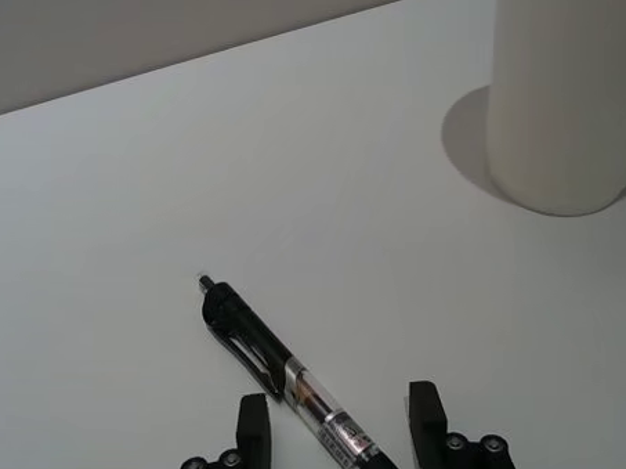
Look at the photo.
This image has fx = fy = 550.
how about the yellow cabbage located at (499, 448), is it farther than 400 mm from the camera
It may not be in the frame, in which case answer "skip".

skip

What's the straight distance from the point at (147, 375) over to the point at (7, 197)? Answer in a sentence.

My estimate is 118 mm.

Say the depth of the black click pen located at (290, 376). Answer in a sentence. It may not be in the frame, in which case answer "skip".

It's 179 mm away.

